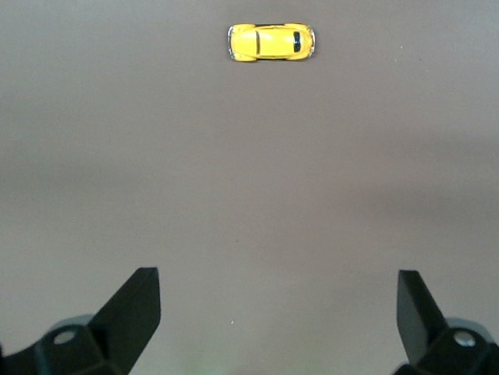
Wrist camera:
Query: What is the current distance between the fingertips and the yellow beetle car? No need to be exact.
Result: 0.40 meters
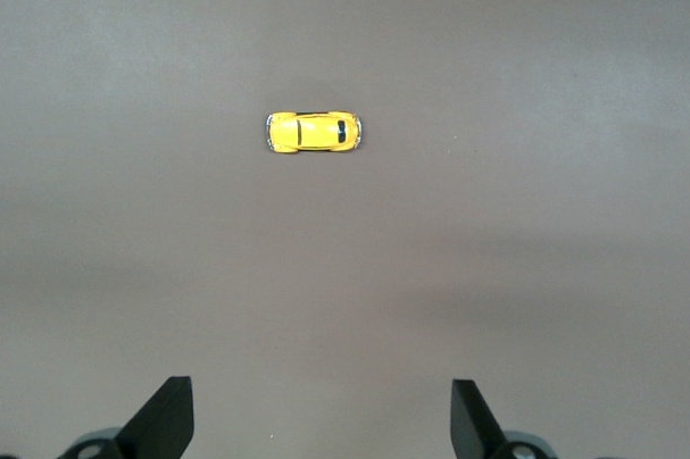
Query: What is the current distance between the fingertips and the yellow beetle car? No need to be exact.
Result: 0.40 meters
